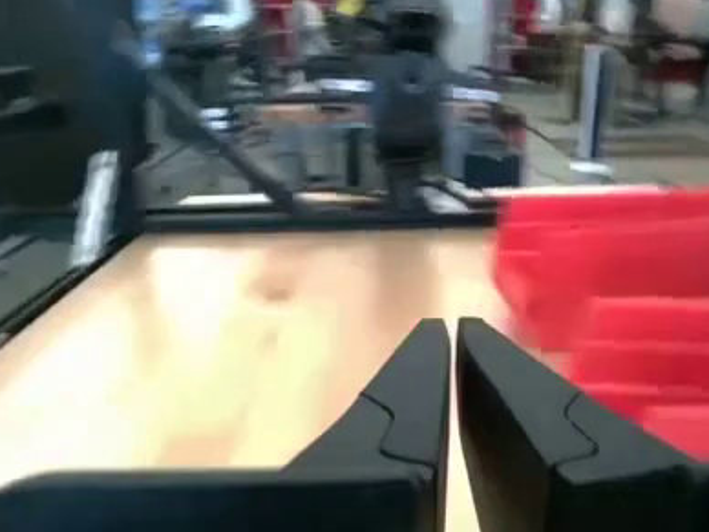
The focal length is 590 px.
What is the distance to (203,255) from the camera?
0.638m

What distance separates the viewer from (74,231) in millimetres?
693

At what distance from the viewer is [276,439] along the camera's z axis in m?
0.352

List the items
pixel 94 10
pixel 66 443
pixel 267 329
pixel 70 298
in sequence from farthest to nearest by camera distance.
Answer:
pixel 94 10 > pixel 70 298 > pixel 267 329 > pixel 66 443

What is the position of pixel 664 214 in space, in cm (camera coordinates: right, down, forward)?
(25.6, -4.2, 47.5)

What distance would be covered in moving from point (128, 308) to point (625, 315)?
1.299 ft

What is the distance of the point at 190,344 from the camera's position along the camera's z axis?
1.505 ft

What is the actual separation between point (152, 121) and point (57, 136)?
12.4cm

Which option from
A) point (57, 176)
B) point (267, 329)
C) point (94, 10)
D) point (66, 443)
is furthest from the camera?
point (57, 176)

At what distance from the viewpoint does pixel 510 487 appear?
2.98 inches

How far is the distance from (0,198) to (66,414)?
555 mm

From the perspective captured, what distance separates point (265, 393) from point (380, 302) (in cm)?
15.4

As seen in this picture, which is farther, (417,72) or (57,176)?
(57,176)

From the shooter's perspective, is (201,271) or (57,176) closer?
(201,271)

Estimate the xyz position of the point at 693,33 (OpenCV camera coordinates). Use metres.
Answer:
(2.396, -1.640, 3.995)

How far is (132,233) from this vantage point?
749 millimetres

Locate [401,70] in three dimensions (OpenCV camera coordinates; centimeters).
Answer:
(4.5, -18.6, 56.1)

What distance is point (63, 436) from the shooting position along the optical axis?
36.3 centimetres

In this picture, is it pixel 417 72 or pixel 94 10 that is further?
pixel 94 10

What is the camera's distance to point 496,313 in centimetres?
49.1

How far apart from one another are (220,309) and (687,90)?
460.6 centimetres

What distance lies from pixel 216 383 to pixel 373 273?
21.7 cm

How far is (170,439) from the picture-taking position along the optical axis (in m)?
0.357
